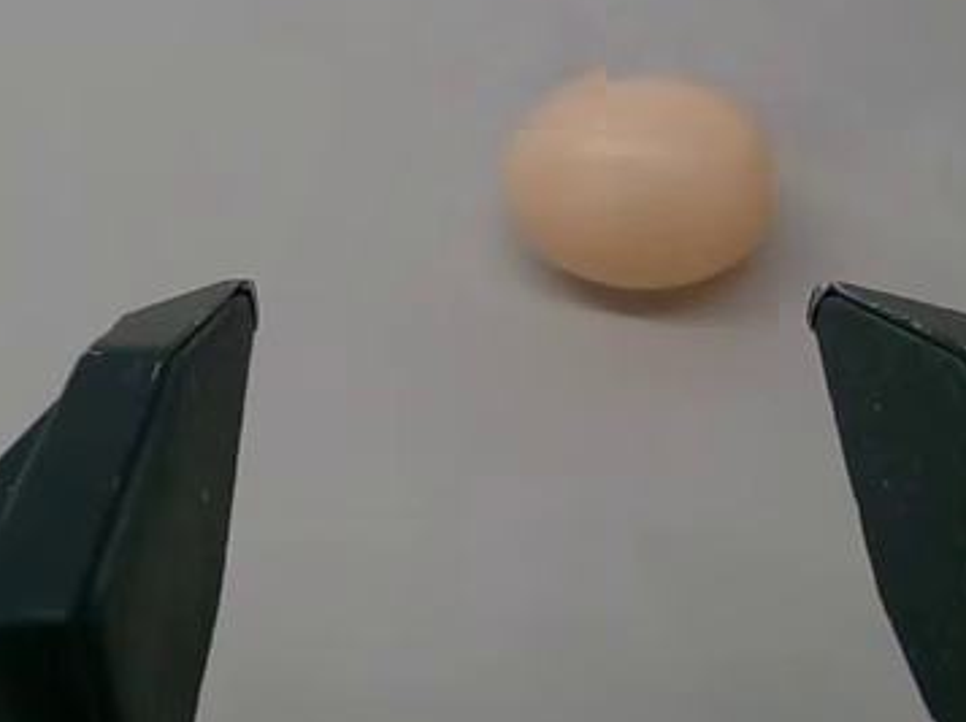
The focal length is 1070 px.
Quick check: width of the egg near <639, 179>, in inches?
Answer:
I'd say 1.9 inches.
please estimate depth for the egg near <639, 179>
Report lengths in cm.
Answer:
About 18.0 centimetres.
